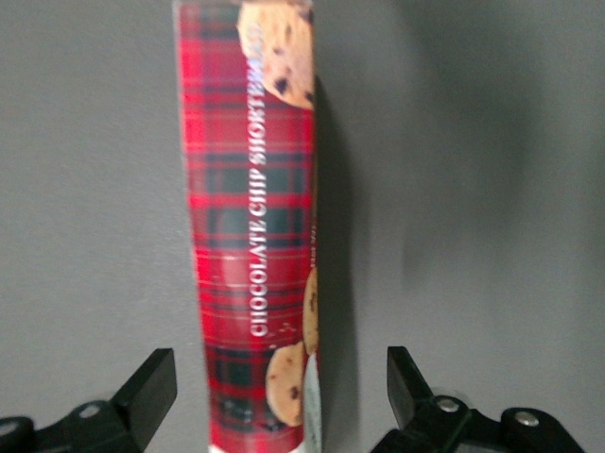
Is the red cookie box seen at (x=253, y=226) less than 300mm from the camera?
Yes
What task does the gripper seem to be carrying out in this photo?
The gripper seems to be lining up to grasp a red package of biscuits.
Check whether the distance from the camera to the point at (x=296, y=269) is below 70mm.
No
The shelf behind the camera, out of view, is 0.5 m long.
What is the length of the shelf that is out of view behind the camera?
0.5 m
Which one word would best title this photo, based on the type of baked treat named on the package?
Shortbread
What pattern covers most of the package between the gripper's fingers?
A red and dark tartan plaid covers most of the package.
